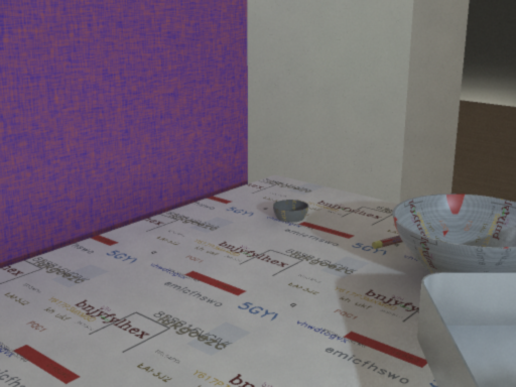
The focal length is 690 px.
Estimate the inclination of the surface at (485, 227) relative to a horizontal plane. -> 54°.
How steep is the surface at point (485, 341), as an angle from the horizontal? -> 0°.
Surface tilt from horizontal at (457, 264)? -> 57°.
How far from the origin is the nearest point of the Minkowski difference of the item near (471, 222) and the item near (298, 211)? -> 17.5 centimetres.
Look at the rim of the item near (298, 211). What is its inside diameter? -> 4.9 centimetres.
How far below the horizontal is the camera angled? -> 18°.
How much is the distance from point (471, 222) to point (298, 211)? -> 23.6 centimetres.
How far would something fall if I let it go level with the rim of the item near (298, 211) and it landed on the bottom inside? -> 1.4 centimetres.
